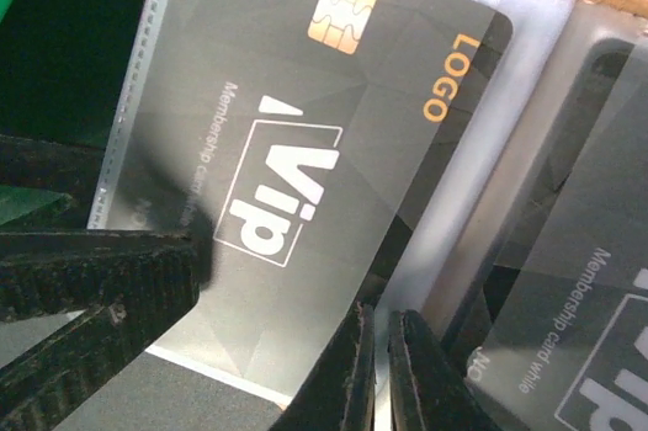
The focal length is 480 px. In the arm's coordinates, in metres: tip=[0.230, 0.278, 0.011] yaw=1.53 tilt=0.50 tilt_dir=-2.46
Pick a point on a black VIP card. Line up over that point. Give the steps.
Black VIP card: pixel (350, 155)
Spot straight below the gripper: (383, 336)
Error right in the image ≈ -0.003 m
Error up in the image ≈ 0.037 m
Image right, in the arm's axes = (cos(yaw), sin(yaw)) = (cos(1.53), sin(1.53)) = (0.041, 0.999)
Image up, in the arm's axes = (-sin(yaw), cos(yaw)) = (-0.999, 0.041)
Move = error right * image right + error up * image up = -0.003 * (0.041, 0.999) + 0.037 * (-0.999, 0.041) = (-0.037, -0.001) m
Target = tip + move = (0.230, 0.278) + (-0.037, -0.001) = (0.193, 0.277) m
Length of the move = sqrt((-0.037)^2 + (-0.001)^2) = 0.037 m
Lined up already (within 0.02 m)? 0.037 >= 0.02, so no
